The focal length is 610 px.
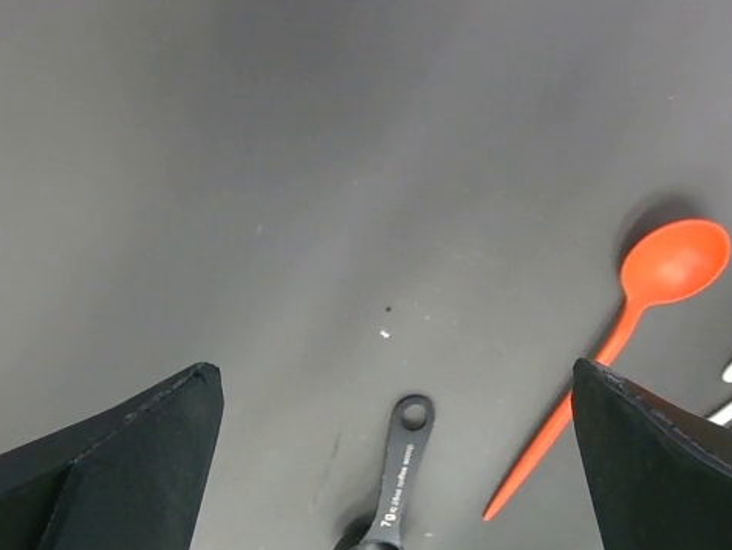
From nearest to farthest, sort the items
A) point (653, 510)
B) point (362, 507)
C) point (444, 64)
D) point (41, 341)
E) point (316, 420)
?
1. point (653, 510)
2. point (444, 64)
3. point (41, 341)
4. point (316, 420)
5. point (362, 507)

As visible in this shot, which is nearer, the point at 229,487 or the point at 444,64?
the point at 444,64

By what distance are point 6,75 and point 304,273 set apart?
120 millimetres

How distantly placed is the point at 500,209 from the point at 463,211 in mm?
15

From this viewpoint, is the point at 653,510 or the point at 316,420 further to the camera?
the point at 316,420

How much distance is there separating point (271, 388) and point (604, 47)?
0.617 feet

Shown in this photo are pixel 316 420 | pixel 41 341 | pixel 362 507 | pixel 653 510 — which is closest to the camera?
pixel 653 510

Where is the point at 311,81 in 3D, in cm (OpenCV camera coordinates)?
(-1.9, -6.8, 21.5)

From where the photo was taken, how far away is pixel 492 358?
0.266 meters

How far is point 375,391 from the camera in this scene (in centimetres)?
26.6

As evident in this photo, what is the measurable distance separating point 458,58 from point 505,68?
0.018 meters

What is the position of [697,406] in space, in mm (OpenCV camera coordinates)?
(164, 65, 289)

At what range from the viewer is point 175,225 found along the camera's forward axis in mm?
229

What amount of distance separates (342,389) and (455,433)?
59 mm

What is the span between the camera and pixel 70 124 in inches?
8.37

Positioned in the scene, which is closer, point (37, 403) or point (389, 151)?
point (389, 151)

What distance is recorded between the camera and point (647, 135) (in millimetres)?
235

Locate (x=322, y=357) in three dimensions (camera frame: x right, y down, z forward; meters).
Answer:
(-0.018, 0.035, 0.257)

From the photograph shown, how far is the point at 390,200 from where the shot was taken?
0.769ft

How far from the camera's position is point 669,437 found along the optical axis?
9.3 centimetres

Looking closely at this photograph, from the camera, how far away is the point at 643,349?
0.273 m

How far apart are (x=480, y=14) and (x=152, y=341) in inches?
6.92

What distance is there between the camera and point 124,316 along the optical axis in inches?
9.50
